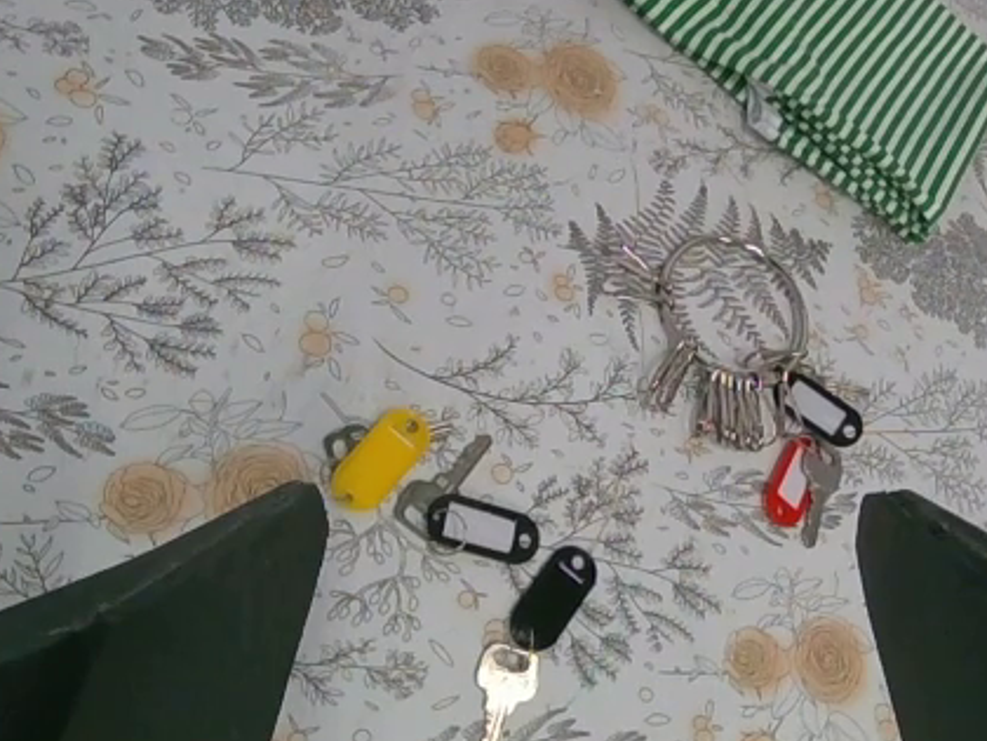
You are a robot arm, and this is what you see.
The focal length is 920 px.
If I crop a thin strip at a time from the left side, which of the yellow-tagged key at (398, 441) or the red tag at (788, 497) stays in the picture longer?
The red tag

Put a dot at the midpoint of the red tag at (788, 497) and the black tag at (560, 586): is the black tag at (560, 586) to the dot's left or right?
Left

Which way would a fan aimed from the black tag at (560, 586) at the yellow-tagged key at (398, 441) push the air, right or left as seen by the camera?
Left

